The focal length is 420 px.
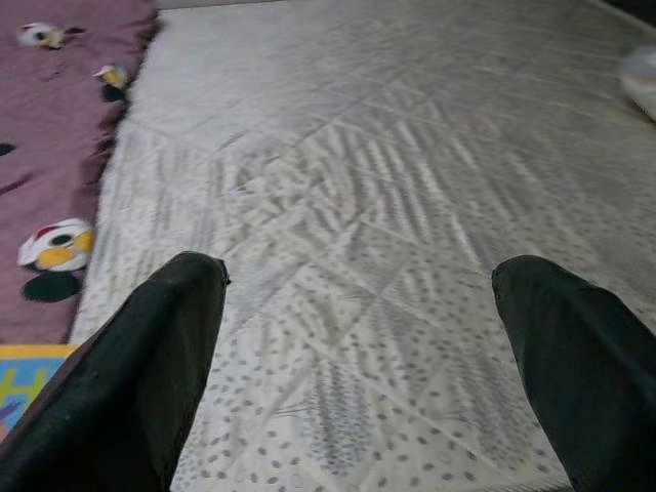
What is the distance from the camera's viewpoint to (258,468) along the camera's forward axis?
0.36 metres

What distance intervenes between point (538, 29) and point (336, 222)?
863mm

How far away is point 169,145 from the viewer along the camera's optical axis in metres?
0.72

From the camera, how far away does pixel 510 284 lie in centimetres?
9.6

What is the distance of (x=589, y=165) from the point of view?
65.0 cm

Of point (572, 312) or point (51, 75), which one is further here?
point (51, 75)

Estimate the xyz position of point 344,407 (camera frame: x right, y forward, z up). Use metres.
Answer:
(0.015, 0.397, -0.156)

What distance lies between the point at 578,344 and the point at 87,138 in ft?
2.61

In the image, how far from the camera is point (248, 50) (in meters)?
0.99

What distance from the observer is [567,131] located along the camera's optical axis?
72.0 cm

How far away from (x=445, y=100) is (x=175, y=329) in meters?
0.83

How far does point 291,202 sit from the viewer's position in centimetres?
60.5

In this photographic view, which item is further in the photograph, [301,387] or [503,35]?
[503,35]

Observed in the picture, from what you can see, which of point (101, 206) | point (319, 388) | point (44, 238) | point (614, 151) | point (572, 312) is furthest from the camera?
point (614, 151)

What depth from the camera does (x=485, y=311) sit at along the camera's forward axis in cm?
46.5

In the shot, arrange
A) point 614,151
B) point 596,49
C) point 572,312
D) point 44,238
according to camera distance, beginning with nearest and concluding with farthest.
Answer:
point 572,312 < point 44,238 < point 614,151 < point 596,49

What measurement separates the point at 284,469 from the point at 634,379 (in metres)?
0.36

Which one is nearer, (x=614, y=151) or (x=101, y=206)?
(x=101, y=206)

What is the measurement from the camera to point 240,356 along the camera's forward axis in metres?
0.44

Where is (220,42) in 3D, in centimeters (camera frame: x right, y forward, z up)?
(-26.9, 103.3, 50.1)

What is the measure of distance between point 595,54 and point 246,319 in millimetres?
973

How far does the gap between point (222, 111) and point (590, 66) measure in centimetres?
78.5

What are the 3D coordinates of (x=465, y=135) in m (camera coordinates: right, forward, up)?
(0.235, 0.715, 0.185)
